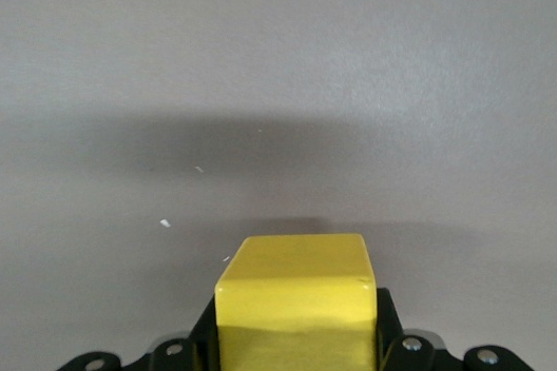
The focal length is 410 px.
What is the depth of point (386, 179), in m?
0.21
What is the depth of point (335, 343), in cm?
12.5
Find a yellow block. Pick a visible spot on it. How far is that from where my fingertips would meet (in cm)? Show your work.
Where the fingertips would meet: at (302, 308), depth ≈ 16.4 cm
Yellow block: at (295, 295), depth ≈ 12.4 cm
Ahead = object depth - fingertip depth = 12.4 - 16.4 = -4.0 cm
Right of the fingertips ≈ 0.1 cm
Down from the fingertips ≈ -1.8 cm
Straight-line distance = sqrt(ahead^2 + right^2 + down^2) = sqrt((-4.0)^2 + 0.1^2 + (-1.8)^2) = 4.4 cm
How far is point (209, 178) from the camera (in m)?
0.20
